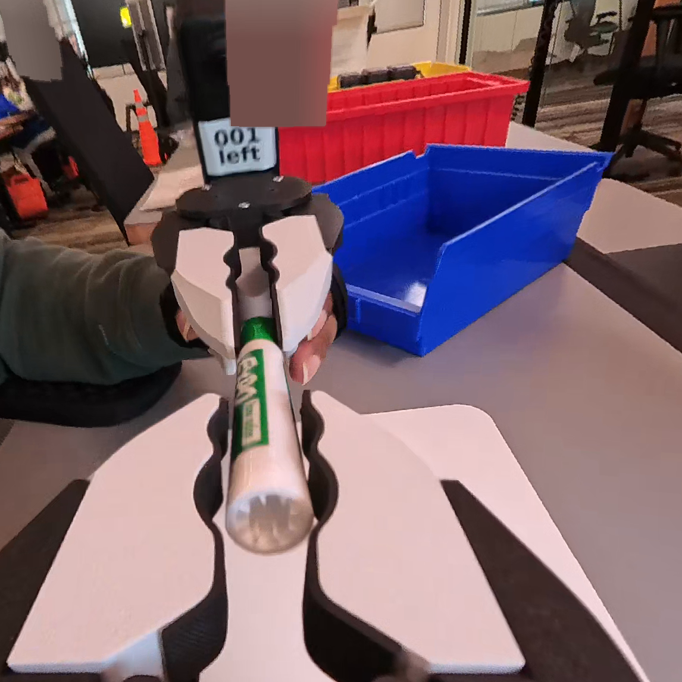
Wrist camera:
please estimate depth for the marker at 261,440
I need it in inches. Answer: 4.1in
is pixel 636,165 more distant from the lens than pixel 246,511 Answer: yes
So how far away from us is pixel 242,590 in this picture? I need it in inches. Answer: 9.4in
